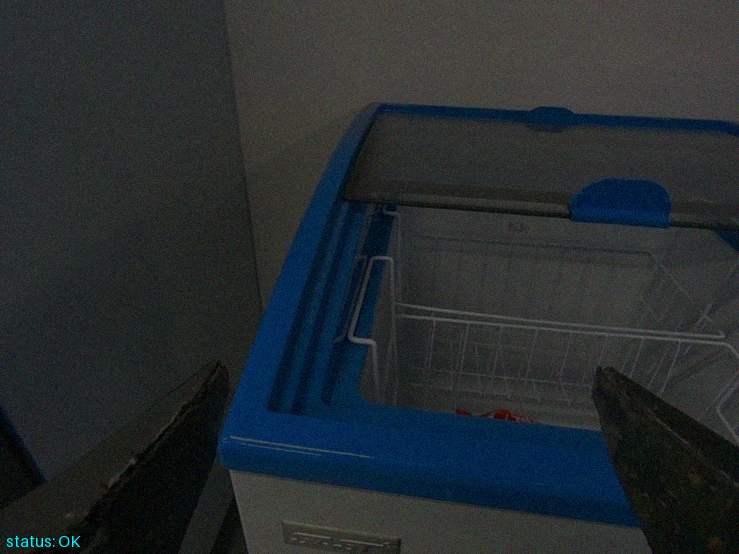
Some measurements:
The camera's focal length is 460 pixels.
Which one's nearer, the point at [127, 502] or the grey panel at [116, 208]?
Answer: In this photo, of the point at [127, 502] and the grey panel at [116, 208], the one closer to the camera is the point at [127, 502].
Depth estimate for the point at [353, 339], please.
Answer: The point at [353, 339] sits 13.1in from the camera.
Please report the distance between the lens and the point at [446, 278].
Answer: The depth of the point at [446, 278] is 30.2in.
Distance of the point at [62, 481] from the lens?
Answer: The camera is separated from the point at [62, 481] by 2.5in.
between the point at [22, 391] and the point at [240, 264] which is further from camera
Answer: Of the two, the point at [22, 391] and the point at [240, 264], the farther is the point at [240, 264].
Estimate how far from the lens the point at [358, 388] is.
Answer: Looking through the camera, the point at [358, 388] is about 11.8in away.
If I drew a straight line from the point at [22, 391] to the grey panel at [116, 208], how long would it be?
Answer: The distance from the point at [22, 391] to the grey panel at [116, 208] is 8.0in.
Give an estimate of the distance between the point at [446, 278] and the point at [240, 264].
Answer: Straight-line distance, the point at [446, 278] to the point at [240, 264]: 14.4in.
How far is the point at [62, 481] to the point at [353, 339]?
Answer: Measured in 3D, the distance from the point at [62, 481] to the point at [353, 339] is 10.6in.
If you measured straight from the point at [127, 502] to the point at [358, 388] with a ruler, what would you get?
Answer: Going straight from the point at [127, 502] to the point at [358, 388] covers 9.3in.
